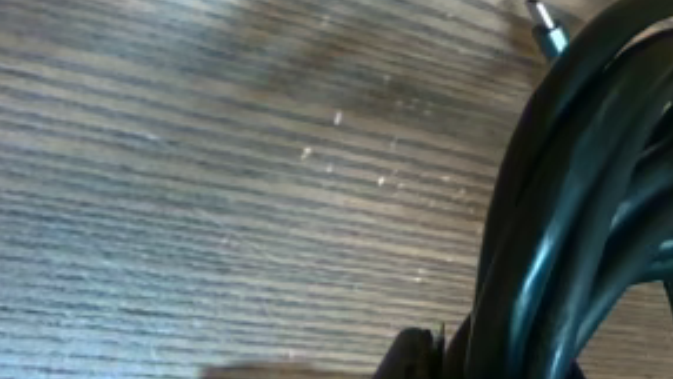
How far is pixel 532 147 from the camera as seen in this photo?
83 mm

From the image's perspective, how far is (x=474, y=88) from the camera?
187 mm

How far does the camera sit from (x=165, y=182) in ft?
0.582

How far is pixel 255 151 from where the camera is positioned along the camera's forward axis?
0.180 meters

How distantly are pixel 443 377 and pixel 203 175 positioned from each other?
0.342 feet

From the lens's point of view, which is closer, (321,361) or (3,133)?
(3,133)

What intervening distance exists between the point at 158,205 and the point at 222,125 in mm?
22

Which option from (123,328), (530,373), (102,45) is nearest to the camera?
(530,373)

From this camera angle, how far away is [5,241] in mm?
174

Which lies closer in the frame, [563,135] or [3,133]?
[563,135]

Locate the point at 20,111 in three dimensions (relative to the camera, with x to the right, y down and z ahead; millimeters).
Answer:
(-61, -16, 166)

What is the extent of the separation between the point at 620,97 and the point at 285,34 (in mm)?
103

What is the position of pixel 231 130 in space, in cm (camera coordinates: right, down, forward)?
(-2.2, -1.3, 17.7)

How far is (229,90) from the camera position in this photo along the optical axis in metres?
0.174

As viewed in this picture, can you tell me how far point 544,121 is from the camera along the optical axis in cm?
8.4

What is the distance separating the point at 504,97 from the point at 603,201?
116 mm

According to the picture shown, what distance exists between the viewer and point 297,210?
0.187 m

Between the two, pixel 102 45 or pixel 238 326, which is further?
pixel 238 326

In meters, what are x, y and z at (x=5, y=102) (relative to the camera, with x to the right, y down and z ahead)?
(-0.063, -0.018, 0.165)

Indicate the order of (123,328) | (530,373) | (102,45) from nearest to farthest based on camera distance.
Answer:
(530,373) < (102,45) < (123,328)

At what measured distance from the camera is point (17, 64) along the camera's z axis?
0.534 ft

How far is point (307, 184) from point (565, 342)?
0.115m

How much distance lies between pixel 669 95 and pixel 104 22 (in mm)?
117
